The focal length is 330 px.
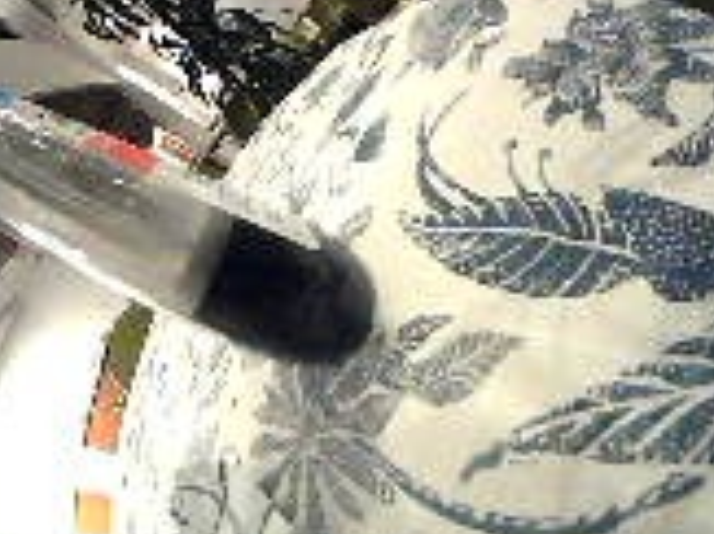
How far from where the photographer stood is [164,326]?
50.8cm

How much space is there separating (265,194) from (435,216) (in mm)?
239

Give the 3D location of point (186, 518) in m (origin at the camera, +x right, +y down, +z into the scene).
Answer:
(-0.097, 0.138, 0.142)

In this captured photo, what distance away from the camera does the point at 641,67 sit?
7.0 cm

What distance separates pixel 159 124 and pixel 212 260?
548.1 cm

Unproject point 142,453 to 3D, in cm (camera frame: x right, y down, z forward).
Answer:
(-28.3, 23.9, 34.7)

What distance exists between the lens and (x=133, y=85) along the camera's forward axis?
12.313 feet

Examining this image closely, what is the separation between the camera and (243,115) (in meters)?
1.941

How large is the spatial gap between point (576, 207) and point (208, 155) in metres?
3.452

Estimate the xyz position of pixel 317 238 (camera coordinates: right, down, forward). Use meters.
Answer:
(-0.014, -0.010, 0.112)

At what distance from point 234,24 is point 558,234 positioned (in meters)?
1.915

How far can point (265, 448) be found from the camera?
14.0 cm

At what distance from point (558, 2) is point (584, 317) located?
0.483 feet

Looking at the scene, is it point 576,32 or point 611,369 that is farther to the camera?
point 576,32

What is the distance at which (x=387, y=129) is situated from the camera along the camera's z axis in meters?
0.175

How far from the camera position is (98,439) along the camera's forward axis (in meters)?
3.092

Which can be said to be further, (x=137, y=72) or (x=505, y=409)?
(x=137, y=72)

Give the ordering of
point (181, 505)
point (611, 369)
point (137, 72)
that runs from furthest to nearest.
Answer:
point (137, 72) → point (181, 505) → point (611, 369)

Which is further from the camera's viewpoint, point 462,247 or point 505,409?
point 462,247

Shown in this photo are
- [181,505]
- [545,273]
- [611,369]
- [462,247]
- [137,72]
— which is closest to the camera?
[611,369]

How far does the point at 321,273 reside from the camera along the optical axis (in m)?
0.105

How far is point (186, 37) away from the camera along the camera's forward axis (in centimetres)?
144.7

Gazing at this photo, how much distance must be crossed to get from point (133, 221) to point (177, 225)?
0.012 meters
